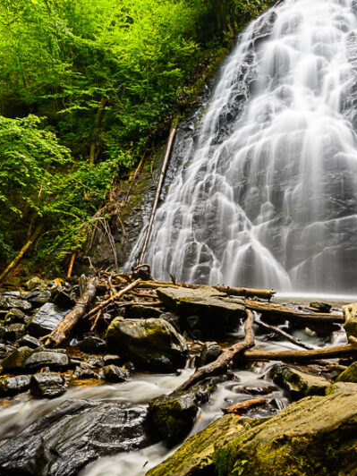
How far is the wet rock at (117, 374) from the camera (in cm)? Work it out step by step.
Opposite edges: (102, 373), (129, 373)
Real size ≈ 38.0 cm
Size in the image = 129 − 102 = 27 px
Focal length ≈ 300 px
Distance from the camera = focal length × real size / size in the image = 300 × 38.0 / 27 = 422.2 cm
